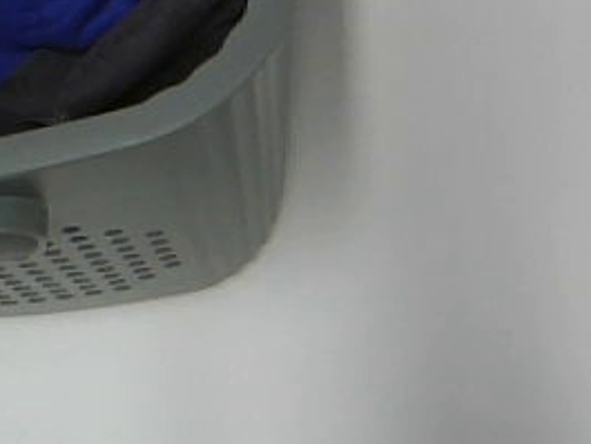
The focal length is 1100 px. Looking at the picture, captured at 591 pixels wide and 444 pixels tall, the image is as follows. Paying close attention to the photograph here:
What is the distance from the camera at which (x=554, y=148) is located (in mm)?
433

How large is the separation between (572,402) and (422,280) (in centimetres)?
6.7

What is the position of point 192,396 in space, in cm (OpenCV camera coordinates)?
(-3.8, 6.5, 40.8)

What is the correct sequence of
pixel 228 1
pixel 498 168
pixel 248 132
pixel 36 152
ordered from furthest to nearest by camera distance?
pixel 498 168
pixel 228 1
pixel 248 132
pixel 36 152

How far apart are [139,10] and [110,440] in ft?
0.519

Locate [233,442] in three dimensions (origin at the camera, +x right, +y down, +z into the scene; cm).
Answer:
(-2.3, 8.1, 40.3)

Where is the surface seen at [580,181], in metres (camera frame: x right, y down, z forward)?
(0.105, -0.015, 0.429)

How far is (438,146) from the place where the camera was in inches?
17.12

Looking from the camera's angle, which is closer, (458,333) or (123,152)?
(123,152)

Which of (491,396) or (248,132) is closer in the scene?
(248,132)

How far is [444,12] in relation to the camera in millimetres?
451

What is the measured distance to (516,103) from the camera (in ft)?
1.439

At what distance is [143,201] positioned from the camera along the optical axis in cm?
28.7

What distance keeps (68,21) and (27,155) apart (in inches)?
6.10

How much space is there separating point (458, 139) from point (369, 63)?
47 mm

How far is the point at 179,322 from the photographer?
417mm

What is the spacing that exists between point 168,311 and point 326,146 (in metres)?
0.090

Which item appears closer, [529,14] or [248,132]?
[248,132]

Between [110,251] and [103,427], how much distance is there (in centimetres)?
10.3

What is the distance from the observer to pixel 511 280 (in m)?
0.418

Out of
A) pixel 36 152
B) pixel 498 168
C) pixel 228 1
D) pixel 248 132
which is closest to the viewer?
pixel 36 152

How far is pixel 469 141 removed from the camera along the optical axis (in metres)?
0.435

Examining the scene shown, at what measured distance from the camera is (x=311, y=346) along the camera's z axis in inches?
16.25
